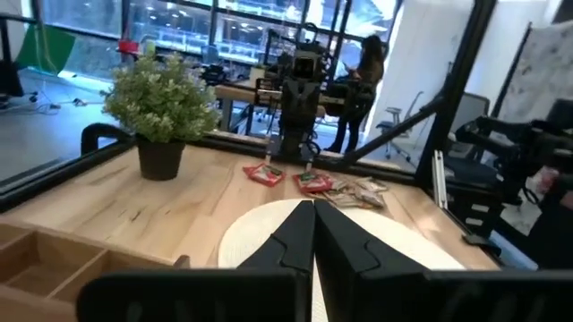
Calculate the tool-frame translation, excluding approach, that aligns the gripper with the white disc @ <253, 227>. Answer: left 6.5 cm, down 18.9 cm
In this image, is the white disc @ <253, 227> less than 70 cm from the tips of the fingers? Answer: yes
